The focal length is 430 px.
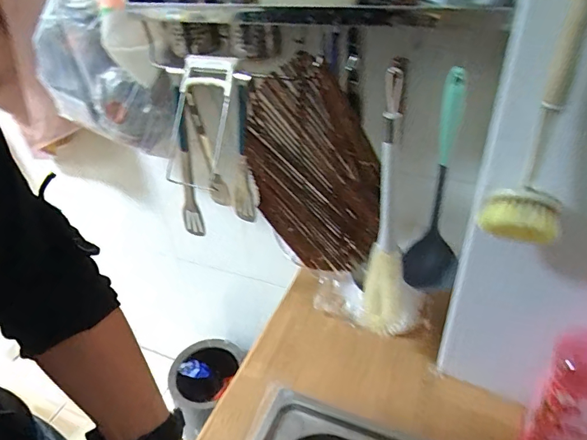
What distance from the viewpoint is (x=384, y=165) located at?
56.6 cm

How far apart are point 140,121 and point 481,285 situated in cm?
62.6

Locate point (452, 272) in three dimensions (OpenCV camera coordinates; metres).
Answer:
(0.226, 0.075, 0.617)

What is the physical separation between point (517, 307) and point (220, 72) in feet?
1.70

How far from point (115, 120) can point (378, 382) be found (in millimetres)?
637

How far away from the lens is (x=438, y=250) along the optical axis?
2.068 feet

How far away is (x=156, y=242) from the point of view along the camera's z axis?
4.040 feet

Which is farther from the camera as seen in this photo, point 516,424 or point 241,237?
point 241,237

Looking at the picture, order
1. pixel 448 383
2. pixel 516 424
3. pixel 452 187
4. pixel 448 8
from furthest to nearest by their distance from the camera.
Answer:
pixel 452 187 > pixel 448 383 > pixel 516 424 > pixel 448 8

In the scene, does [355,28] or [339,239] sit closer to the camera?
[355,28]

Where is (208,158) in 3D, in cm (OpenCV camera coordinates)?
(-14.8, -10.6, 75.2)

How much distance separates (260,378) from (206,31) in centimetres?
54.1

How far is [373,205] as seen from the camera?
24.15 inches

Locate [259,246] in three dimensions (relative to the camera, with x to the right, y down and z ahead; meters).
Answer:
(-0.084, 0.066, 1.074)

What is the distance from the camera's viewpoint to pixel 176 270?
1257 millimetres

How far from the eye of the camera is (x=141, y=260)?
50.60 inches

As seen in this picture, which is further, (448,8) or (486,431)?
(486,431)

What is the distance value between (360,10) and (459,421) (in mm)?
577

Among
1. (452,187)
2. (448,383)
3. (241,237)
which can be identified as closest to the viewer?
(448,383)

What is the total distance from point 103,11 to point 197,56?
166 millimetres

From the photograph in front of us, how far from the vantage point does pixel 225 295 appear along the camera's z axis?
1.24 metres

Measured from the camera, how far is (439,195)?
0.58 metres

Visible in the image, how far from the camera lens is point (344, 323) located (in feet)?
2.54
